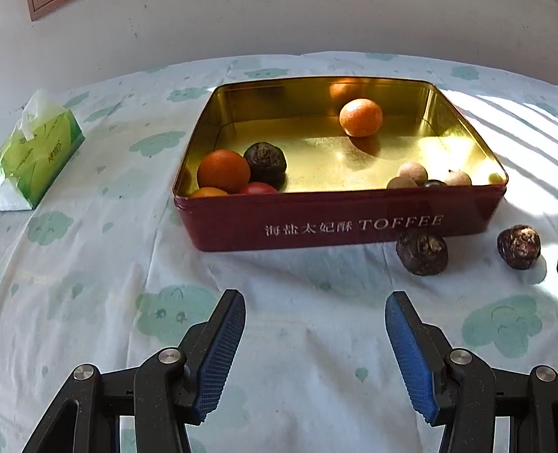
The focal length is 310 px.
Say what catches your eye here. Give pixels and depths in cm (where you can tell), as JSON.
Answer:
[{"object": "orange", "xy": [361, 117], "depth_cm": 27.1}, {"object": "green tissue pack", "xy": [36, 153]}, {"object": "red toffee tin", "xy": [342, 223], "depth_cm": 19.3}, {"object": "dark wrinkled fruit", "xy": [265, 163], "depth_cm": 24.3}]

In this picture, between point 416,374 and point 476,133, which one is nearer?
point 416,374

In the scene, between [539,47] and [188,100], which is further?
[539,47]

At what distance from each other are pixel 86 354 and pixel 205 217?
0.129m

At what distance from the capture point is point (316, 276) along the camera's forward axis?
0.641ft

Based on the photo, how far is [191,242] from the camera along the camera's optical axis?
223 mm

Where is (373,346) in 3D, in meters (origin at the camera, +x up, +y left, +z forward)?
(-0.069, -0.053, 0.160)

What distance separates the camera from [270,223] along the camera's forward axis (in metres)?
0.193

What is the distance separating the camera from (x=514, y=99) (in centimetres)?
36.0

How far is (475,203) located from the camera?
7.06 inches

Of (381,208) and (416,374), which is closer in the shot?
(416,374)

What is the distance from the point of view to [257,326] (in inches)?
6.97

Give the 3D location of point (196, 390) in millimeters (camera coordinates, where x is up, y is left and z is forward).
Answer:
(-41, 22, 67)

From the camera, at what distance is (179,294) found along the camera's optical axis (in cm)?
19.5

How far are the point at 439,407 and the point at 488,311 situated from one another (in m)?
0.145

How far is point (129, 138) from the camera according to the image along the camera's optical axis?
1.107 ft

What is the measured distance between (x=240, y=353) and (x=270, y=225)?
8.1 cm
